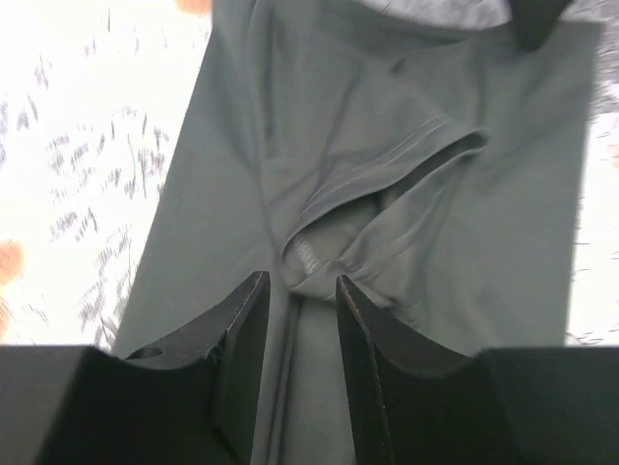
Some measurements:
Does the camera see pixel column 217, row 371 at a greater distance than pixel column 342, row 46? No
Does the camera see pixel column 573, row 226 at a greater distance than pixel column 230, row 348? Yes
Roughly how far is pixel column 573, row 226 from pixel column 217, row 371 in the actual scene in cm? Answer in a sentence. The distance separating pixel column 573, row 226 and pixel column 217, row 371 is roughly 22.4 cm.
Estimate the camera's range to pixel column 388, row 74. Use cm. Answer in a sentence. Relative to the camera, pixel column 388, row 74 sits at a depth of 25.1 cm.
